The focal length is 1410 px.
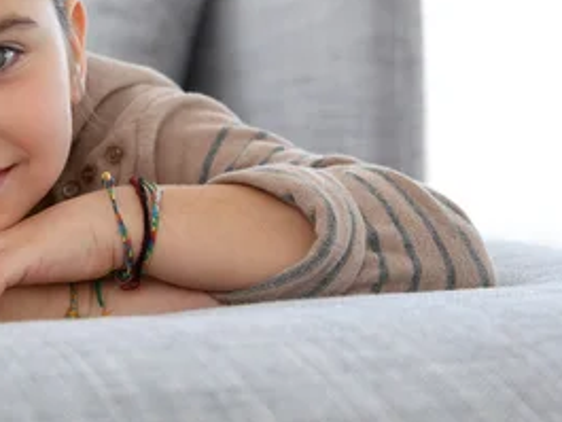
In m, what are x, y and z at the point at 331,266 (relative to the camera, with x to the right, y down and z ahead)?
(0.03, 0.03, 0.90)

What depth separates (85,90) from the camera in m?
1.20

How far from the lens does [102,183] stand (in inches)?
42.6

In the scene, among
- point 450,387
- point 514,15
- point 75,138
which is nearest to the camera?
point 450,387

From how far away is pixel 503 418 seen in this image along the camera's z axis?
1.96ft

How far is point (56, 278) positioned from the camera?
34.7 inches

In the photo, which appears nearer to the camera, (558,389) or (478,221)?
(558,389)

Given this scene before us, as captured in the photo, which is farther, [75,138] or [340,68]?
[340,68]

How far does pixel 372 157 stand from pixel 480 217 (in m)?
1.47

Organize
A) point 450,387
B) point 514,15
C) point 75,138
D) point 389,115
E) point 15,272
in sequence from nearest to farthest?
point 450,387, point 15,272, point 75,138, point 389,115, point 514,15

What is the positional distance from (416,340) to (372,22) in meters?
0.92

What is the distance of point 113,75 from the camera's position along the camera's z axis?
1235mm

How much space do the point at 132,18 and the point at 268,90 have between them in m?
0.22

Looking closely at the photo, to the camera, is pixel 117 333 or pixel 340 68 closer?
pixel 117 333

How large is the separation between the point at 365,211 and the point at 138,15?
0.88m

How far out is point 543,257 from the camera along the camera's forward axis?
3.62ft

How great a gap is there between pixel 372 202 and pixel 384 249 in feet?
0.12

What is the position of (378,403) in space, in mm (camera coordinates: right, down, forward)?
(39, 79, 587)

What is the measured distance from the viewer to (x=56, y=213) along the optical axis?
0.90 m

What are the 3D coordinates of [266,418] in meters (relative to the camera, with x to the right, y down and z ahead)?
(-0.01, 0.08, 0.56)

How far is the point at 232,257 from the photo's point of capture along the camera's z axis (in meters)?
0.90

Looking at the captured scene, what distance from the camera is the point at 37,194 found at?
40.1 inches

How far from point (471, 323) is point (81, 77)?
533 mm
